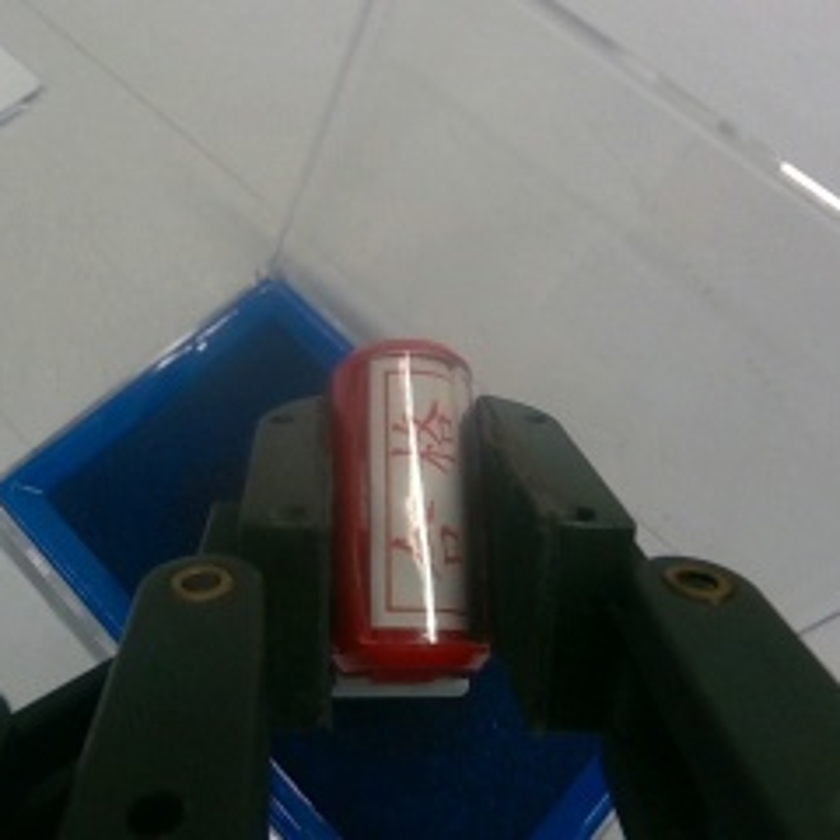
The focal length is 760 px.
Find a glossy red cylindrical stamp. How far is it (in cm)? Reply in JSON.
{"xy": [404, 638], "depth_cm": 8.6}
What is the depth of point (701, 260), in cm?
21.8
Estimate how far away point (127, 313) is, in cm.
19.9
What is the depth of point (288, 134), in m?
0.227
